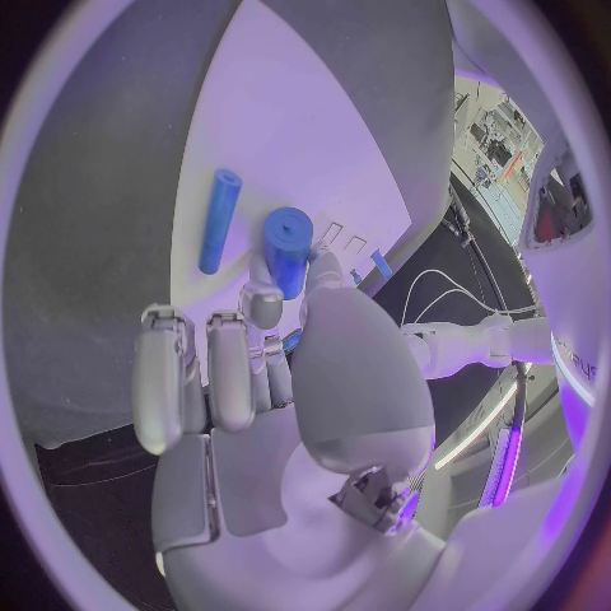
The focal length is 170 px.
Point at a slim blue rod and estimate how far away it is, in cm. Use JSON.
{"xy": [219, 220], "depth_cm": 7.6}
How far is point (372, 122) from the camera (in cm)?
9.4
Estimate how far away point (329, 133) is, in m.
0.09
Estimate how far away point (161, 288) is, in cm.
9.8
